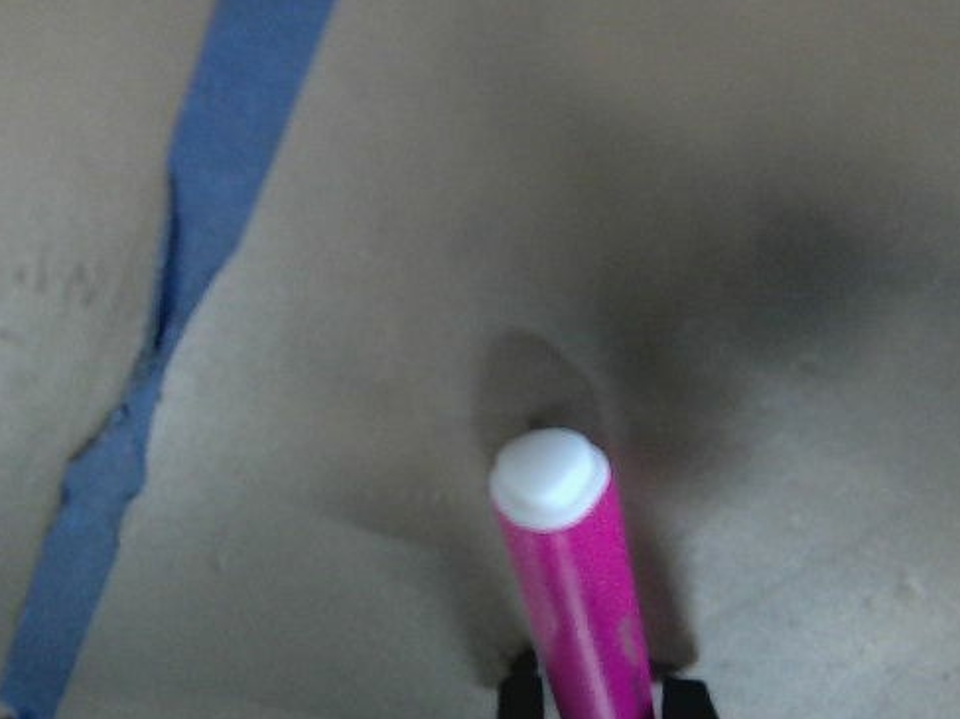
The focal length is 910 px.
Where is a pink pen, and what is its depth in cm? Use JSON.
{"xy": [554, 493], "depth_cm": 11.1}
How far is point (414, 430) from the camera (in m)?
0.118
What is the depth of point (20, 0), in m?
0.084
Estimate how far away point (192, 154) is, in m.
0.094
